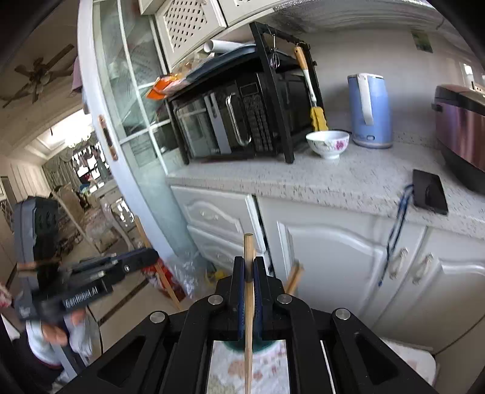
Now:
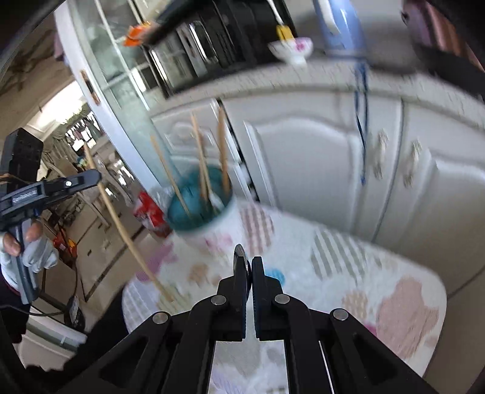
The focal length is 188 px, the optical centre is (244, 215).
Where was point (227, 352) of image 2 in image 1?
out of view
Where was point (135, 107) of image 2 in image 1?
[153, 168]
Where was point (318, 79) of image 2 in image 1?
[363, 206]
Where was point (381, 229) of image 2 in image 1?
[387, 311]
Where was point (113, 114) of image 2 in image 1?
[130, 173]
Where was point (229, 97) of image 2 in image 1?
[266, 197]
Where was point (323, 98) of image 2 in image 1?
[361, 219]
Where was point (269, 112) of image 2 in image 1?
[305, 219]
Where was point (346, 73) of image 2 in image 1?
[390, 206]
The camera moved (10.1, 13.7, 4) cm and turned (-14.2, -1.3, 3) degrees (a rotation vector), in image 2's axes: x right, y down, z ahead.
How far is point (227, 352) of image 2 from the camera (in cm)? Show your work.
Match in image 1: out of view, so can't triangulate
Estimated depth ~ 22.6 cm
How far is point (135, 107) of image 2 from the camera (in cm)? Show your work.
Match in image 1: (153, 168)
Lens distortion: too large to triangulate
Estimated depth ~ 67.0 cm
